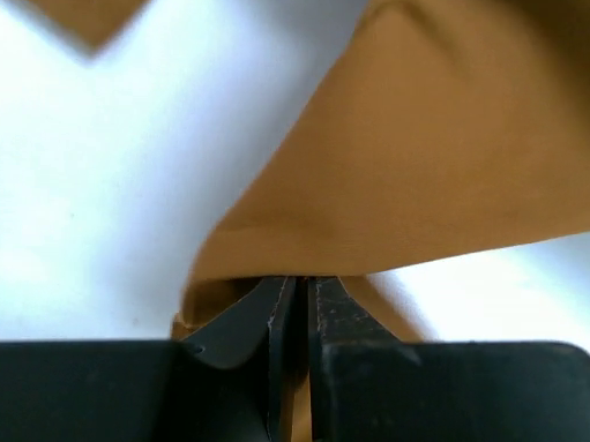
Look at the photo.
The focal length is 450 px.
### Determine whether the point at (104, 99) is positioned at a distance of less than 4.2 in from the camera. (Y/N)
N

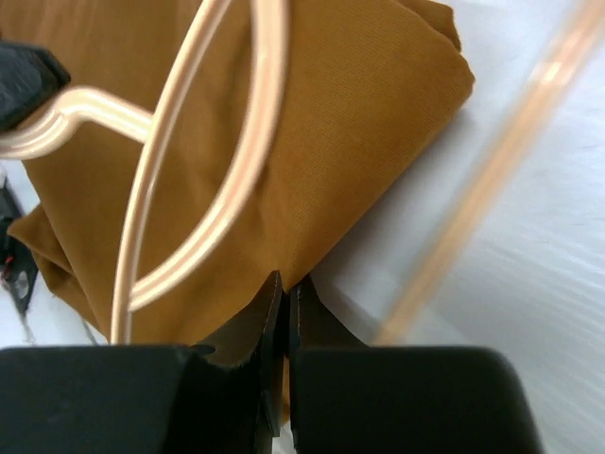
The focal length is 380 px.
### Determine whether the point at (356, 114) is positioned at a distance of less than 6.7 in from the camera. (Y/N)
Y

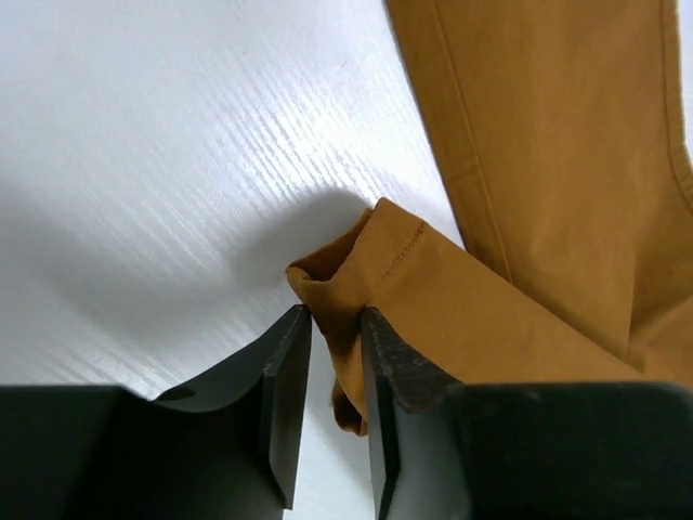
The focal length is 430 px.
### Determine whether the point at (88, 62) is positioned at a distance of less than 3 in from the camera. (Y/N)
N

